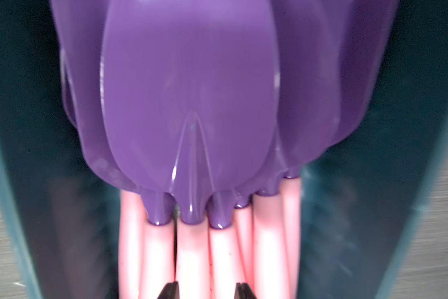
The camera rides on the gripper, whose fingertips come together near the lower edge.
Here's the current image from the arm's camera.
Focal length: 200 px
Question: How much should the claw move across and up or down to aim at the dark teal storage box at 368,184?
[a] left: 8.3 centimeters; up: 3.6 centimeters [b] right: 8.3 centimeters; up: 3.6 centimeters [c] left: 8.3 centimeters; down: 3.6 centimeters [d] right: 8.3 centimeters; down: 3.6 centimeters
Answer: [b] right: 8.3 centimeters; up: 3.6 centimeters

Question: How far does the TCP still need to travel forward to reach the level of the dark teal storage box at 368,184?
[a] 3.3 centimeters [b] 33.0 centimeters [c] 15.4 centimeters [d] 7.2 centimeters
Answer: [a] 3.3 centimeters

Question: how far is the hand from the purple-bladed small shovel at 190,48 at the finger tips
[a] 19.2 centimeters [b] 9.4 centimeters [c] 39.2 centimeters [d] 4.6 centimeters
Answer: [b] 9.4 centimeters

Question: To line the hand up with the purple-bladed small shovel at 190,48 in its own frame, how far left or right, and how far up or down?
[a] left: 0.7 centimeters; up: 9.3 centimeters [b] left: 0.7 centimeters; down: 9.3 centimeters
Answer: [a] left: 0.7 centimeters; up: 9.3 centimeters

